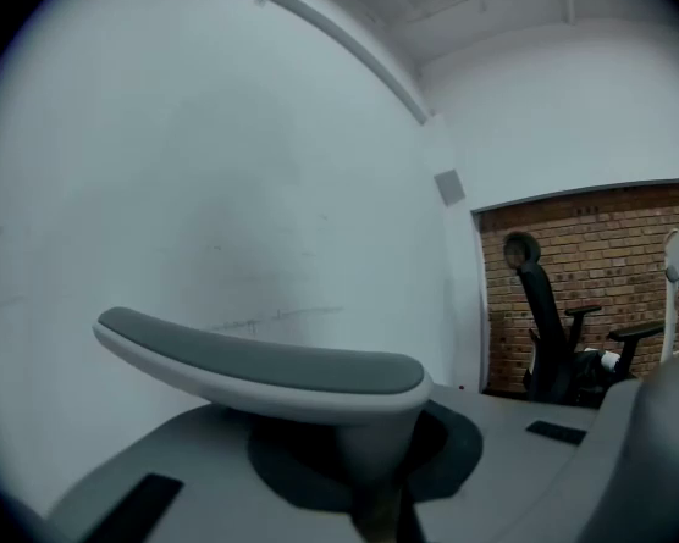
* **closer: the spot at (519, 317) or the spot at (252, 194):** the spot at (252, 194)
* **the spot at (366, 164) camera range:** 53.8 cm
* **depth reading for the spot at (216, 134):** 25.3 cm
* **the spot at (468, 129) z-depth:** 99.2 cm
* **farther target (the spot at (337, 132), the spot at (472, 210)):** the spot at (472, 210)
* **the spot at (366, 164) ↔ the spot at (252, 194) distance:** 39.5 cm
